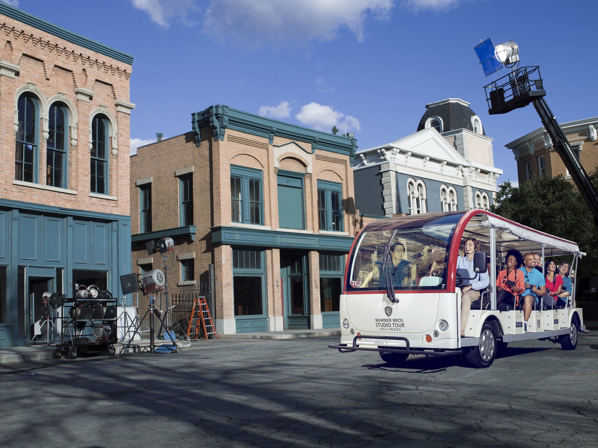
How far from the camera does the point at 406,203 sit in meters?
32.7

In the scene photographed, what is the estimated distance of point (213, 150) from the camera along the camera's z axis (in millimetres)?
24109

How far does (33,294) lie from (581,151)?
1248 inches

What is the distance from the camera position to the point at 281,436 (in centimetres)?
573

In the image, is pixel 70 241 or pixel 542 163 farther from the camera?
pixel 542 163

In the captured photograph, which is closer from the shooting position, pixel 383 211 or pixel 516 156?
pixel 383 211

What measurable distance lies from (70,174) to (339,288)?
14.3 m

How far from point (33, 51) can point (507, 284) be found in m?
15.4

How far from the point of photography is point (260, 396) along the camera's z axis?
7.98 metres

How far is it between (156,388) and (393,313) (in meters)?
4.09

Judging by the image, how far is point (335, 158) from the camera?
29266mm

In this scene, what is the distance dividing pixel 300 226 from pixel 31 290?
12503mm

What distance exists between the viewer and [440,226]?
10.3 metres

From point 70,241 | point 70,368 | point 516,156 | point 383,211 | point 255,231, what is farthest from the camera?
point 516,156

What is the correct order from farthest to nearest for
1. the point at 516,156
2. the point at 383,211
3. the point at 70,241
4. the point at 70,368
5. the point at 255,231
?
the point at 516,156 > the point at 383,211 > the point at 255,231 > the point at 70,241 > the point at 70,368

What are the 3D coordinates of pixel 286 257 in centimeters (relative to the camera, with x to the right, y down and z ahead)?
(-60, 157, 2733)

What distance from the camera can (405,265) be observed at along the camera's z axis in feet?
34.1

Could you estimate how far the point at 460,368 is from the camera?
34.9 feet

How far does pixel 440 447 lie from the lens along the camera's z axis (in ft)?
17.1

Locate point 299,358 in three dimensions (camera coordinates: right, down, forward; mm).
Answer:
(10, 2942, 12969)

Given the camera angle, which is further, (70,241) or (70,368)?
(70,241)

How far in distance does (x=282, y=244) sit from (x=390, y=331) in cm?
1550

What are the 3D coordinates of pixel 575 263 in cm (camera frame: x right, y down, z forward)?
(706, 102, 1512)
